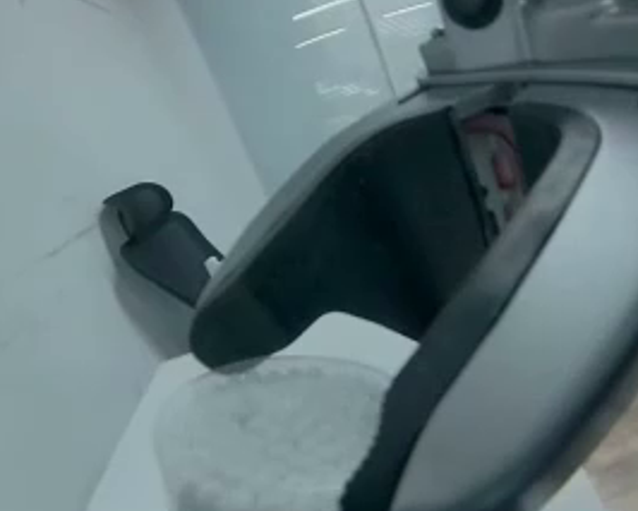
How much larger is the depth of the surface at 116,99 than that of the surface at 140,394?
a: 0.338 metres
b: 1.017 metres
c: 0.586 metres
c
between the surface at 123,293 and the surface at 214,171 which is further from camera
a: the surface at 123,293
b: the surface at 214,171
b
Judging from the image, how far is the surface at 116,99 from the surface at 166,260?
a: 1.887 metres
b: 0.913 metres
c: 0.214 metres
d: 0.442 metres
b
Ranking the surface at 267,188 and the surface at 118,260 by distance from the camera, which comes out farther?
a: the surface at 267,188
b: the surface at 118,260
a
